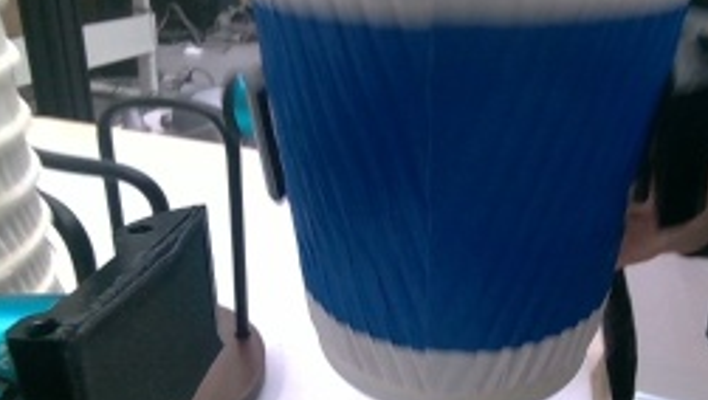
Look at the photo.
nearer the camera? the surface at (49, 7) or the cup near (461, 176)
the cup near (461, 176)

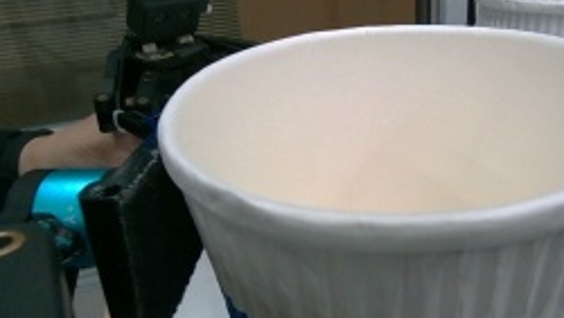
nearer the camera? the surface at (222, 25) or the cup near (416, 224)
the cup near (416, 224)

